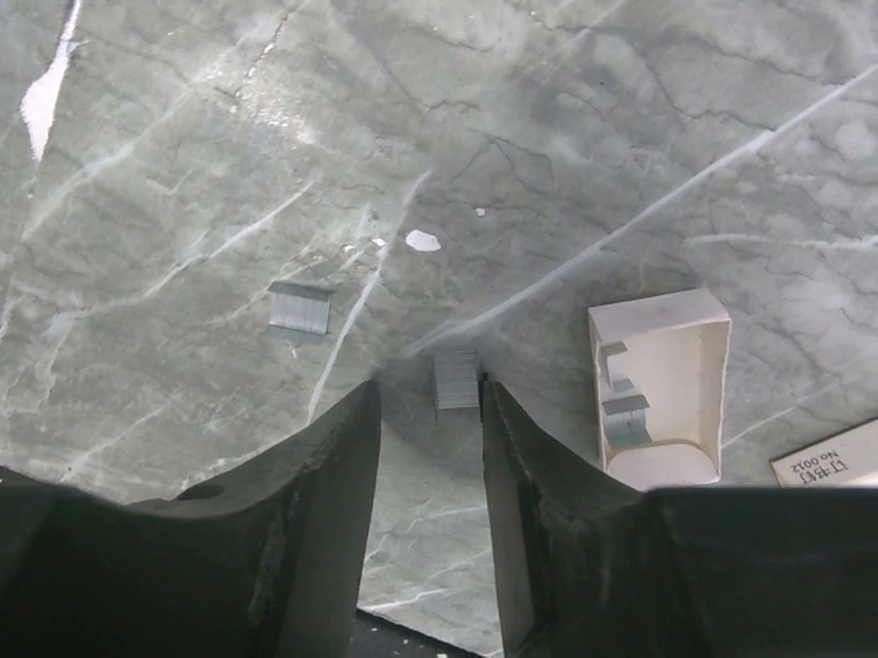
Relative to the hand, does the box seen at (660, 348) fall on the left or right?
For the box seen at (660, 348), it's right.

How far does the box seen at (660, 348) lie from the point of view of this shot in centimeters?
14.0 cm.

